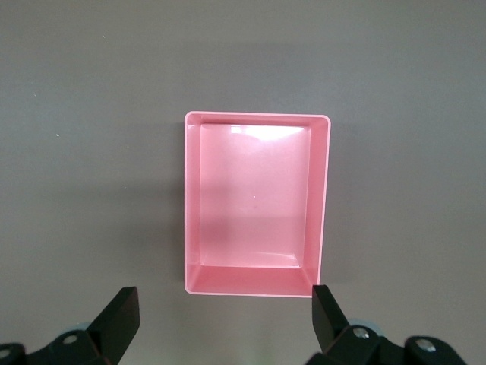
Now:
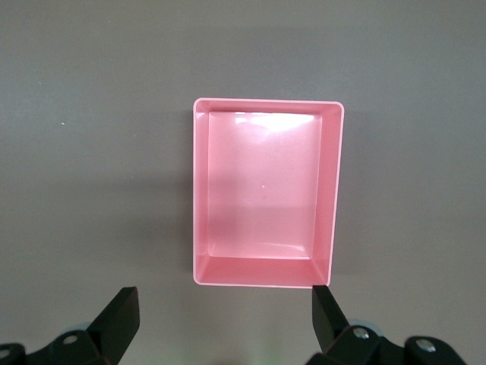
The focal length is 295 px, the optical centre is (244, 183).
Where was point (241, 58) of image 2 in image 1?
[232, 72]
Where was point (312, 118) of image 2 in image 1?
[301, 129]
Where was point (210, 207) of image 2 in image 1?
[202, 216]
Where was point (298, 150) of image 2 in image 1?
[287, 161]
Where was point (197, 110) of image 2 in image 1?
[189, 123]
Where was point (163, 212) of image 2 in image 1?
[156, 222]
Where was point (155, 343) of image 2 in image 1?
[147, 353]
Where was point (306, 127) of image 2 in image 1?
[296, 138]
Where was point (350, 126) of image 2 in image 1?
[338, 138]
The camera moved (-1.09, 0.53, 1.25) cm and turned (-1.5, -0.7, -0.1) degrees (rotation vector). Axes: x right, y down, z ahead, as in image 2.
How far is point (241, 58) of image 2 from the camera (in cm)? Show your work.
Same point in image 1: (232, 72)
Lens distortion: small
With the camera's turn undone = (232, 72) rotated by (1.5, 0.7, 0.1) degrees = (236, 63)
Parallax in x = 236 − 241 = -5 px, too small to triangulate
Estimated depth ≈ 54.9 cm
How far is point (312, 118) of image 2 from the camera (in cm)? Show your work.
Same point in image 1: (301, 129)
Lens distortion: small
With the camera's turn undone = (301, 129) rotated by (1.5, 0.7, 0.1) degrees = (305, 121)
Parallax in x = 305 − 312 = -7 px, too small to triangulate
Estimated depth ≈ 56.3 cm
